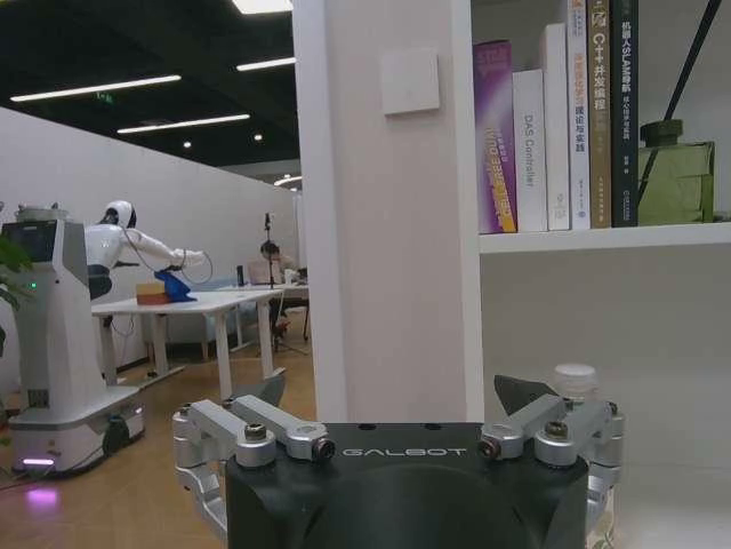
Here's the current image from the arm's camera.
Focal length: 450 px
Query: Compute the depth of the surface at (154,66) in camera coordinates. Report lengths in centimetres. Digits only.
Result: 592.4
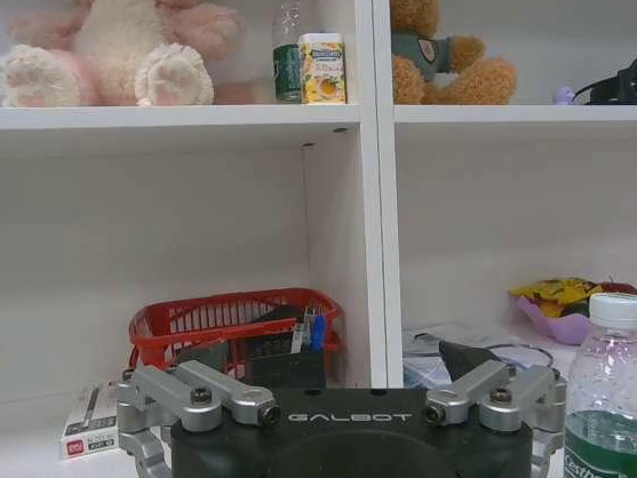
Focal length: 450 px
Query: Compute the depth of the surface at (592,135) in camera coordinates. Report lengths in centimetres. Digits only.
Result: 74.0
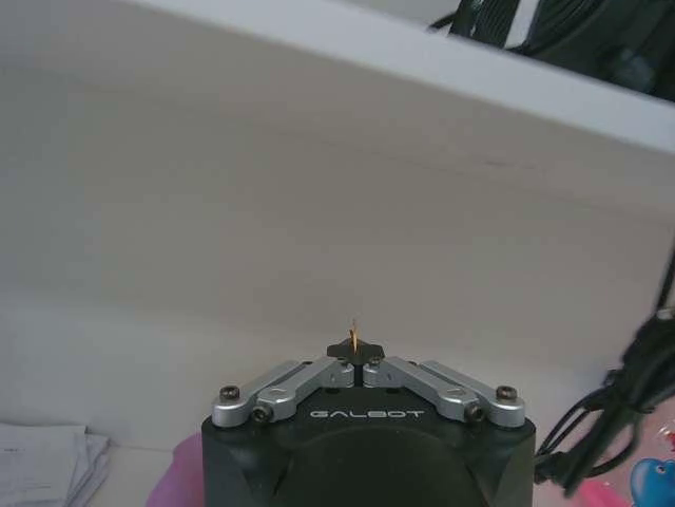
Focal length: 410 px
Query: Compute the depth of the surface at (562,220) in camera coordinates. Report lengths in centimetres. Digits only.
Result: 48.0
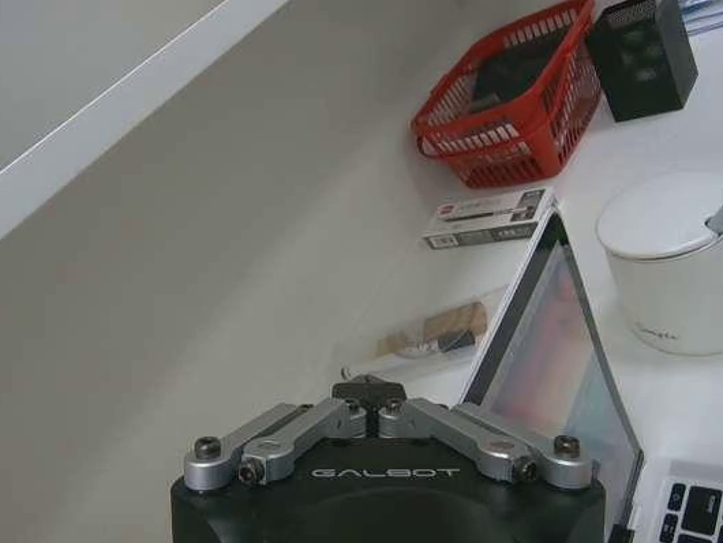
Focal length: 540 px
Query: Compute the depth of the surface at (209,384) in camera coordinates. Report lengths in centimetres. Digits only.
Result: 50.9
